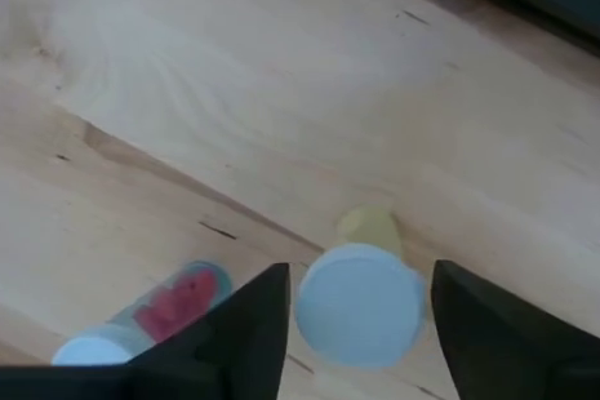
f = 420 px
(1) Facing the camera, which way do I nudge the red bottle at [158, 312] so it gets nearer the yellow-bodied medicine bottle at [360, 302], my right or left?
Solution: left
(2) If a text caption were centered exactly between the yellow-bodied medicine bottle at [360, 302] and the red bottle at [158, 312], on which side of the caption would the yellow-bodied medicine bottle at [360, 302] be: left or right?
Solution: right
